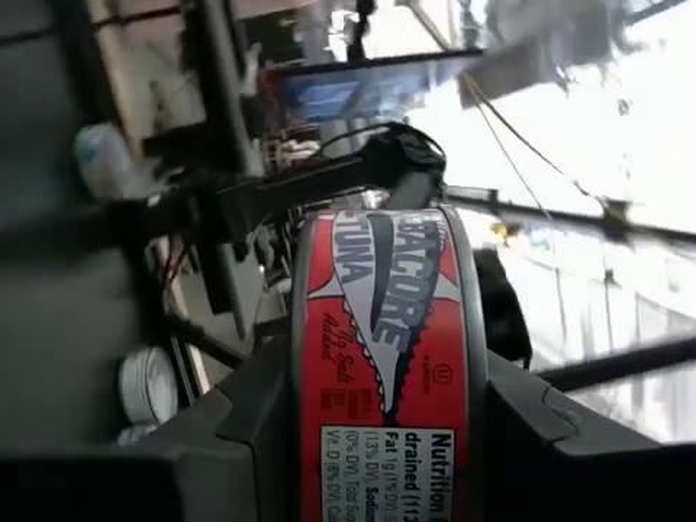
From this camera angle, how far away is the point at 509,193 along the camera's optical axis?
12.757 feet

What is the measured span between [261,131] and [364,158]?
0.448 metres

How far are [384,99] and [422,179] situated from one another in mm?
675

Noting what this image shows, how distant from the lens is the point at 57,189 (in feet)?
1.421

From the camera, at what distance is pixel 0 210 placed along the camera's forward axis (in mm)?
341

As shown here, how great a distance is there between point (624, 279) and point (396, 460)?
365.9cm

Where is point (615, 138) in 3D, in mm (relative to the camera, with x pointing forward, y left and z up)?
(3192, -1770, 813)

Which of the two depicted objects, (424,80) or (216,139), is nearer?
(216,139)

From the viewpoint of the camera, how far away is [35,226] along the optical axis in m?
0.383

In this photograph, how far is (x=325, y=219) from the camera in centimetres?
10.1

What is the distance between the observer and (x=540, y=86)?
3640 mm

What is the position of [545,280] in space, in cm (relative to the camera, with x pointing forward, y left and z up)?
(374.1, -154.1, -15.3)

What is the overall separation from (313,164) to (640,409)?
10.402ft

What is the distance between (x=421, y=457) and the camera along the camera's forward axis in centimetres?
7.8

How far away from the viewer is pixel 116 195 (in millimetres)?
514

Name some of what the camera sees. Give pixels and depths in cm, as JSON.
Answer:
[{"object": "label wall", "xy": [386, 319], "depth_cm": 8.4}]

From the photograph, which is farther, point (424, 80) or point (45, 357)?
point (424, 80)

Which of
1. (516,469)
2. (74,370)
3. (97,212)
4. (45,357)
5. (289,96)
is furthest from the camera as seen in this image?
(289,96)
